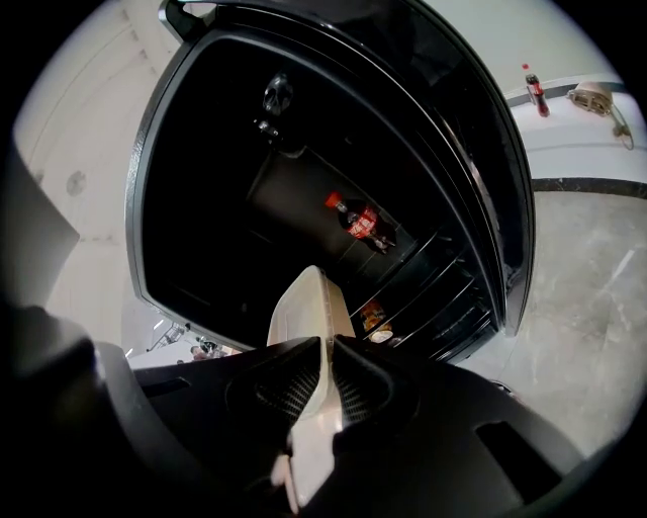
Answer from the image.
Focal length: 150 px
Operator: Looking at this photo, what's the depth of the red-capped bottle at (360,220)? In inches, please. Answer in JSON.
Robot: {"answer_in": 10.9}
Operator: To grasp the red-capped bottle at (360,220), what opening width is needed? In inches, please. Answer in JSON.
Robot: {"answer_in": 2.5}
